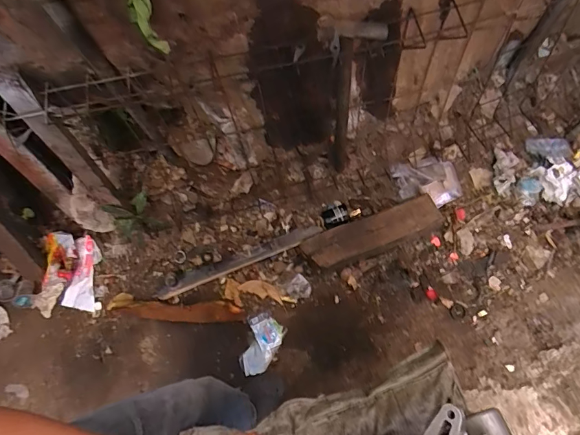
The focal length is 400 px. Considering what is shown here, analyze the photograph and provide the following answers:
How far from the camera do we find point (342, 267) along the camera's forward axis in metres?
1.31

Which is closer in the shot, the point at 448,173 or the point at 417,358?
the point at 417,358

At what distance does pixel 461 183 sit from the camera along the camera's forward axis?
1.36 m

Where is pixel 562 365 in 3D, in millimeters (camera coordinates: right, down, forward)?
(792, 430, 1169)

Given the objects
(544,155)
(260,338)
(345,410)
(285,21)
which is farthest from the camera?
(544,155)

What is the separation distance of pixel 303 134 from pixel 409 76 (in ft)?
1.06

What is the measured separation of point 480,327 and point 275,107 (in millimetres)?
899

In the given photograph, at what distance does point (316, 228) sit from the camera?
51.09 inches

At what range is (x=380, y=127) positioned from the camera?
128.5cm

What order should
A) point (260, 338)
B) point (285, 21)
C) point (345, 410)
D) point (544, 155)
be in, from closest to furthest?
point (345, 410)
point (285, 21)
point (260, 338)
point (544, 155)

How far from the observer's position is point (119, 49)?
80.9 centimetres

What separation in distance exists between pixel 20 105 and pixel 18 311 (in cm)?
79.5

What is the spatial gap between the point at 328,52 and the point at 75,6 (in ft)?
1.54

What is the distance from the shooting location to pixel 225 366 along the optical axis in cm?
121.4

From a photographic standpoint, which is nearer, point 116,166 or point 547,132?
point 116,166

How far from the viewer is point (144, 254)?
52.59 inches

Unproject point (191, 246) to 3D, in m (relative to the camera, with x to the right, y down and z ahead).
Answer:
(-0.326, 0.096, 1.337)

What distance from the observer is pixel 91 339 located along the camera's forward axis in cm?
127.7

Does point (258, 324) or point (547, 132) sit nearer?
point (258, 324)

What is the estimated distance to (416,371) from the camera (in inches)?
26.98

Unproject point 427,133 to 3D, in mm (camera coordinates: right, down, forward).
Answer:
(452, -275, 1323)

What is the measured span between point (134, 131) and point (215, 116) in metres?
0.31

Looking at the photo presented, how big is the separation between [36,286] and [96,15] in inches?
39.38
